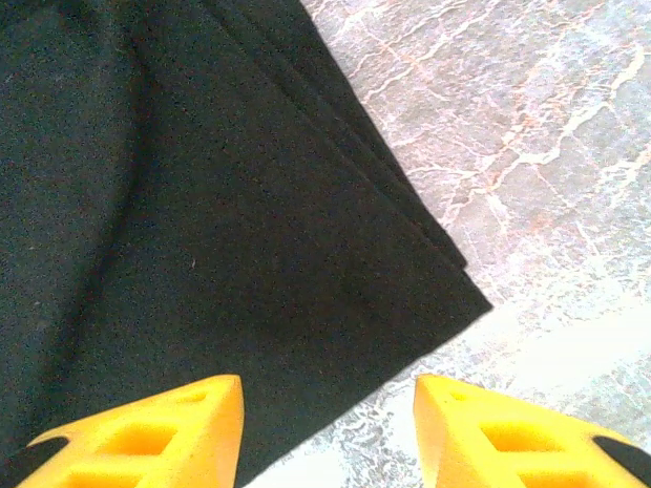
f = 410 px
Using depth, how far is the surface at (72, 143) from the surface at (303, 249), in millimeters? 70
Please compute the straight-line distance between the surface at (229, 79) and the surface at (36, 33). I need it in millimeters. 51
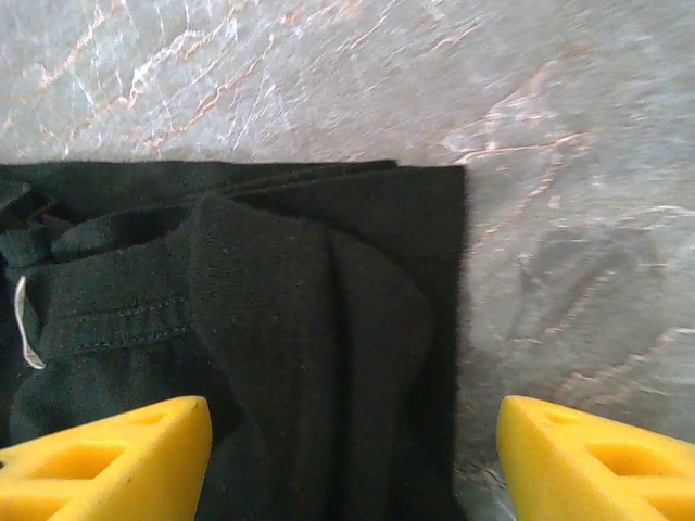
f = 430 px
Using depth, how far is the surface at (540, 107) from the surface at (358, 214), in millimeters? 50
Please compute the straight-line distance between the surface at (97, 356) and the surface at (114, 39). I need it in millimeters. 130
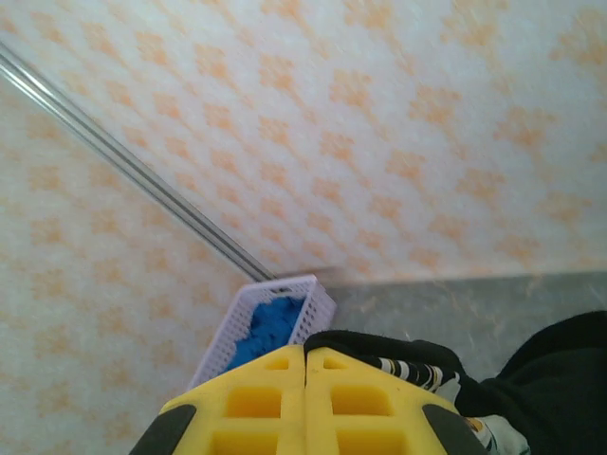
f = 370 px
Using depth, how far is the surface at (499, 345) from the surface at (393, 242), in millimeters? 218
Please compute the straight-line distance between the surface at (183, 41) and the surface at (344, 392). I need it in millimeters. 503
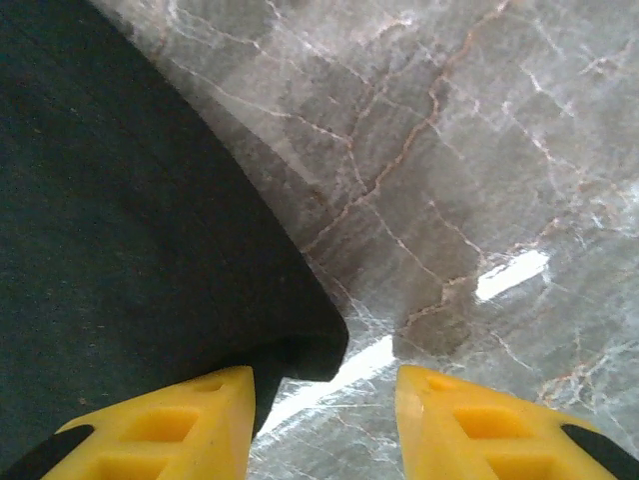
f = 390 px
Using depth, how far is the surface at (332, 422) from the surface at (156, 122), in millimeters? 92
Please compute the straight-line distance between the surface at (467, 371) and the surface at (235, 335). I need it in millimeters. 61
